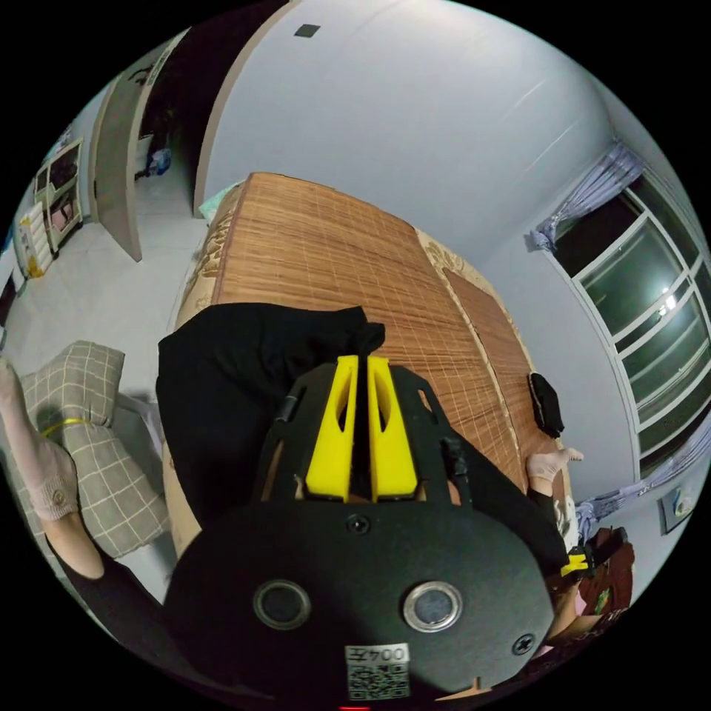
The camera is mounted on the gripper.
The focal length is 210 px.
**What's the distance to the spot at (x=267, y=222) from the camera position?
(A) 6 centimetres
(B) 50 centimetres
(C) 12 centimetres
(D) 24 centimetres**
B

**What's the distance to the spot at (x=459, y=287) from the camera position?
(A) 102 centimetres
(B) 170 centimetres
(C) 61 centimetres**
A

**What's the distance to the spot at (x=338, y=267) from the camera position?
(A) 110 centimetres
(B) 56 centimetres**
B

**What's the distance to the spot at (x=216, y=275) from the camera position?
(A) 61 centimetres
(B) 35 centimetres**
B

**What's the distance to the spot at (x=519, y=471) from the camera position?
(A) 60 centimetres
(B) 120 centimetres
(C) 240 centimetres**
A

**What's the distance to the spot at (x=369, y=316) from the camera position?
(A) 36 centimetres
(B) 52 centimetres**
B

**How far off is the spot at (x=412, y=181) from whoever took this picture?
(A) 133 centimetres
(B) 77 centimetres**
A

